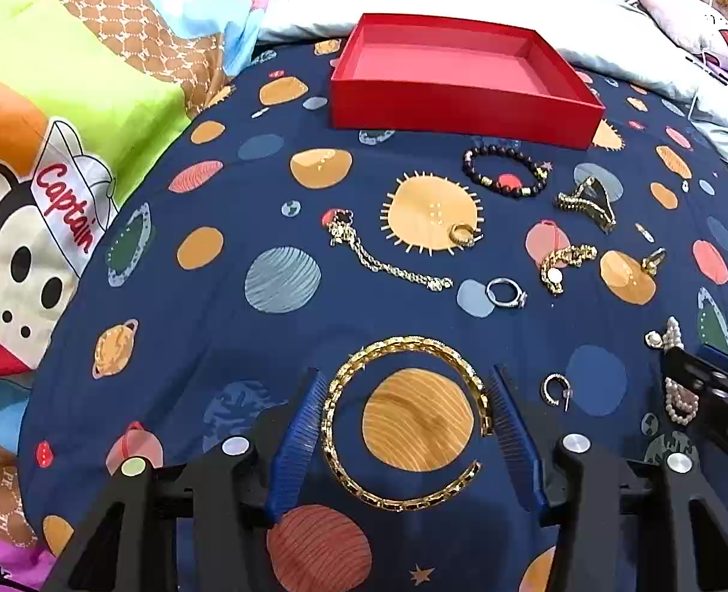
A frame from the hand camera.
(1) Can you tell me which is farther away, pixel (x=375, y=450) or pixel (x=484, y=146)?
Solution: pixel (x=484, y=146)
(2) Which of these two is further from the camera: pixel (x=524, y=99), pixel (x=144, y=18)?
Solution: pixel (x=144, y=18)
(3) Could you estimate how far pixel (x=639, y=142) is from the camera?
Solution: approximately 11.7 inches
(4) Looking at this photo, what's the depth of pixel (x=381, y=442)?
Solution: approximately 6.5 inches
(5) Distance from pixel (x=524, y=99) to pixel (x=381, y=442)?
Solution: approximately 10.8 inches
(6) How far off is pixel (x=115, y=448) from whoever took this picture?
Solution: approximately 6.2 inches
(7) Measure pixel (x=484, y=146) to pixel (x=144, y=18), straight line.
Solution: approximately 16.9 inches
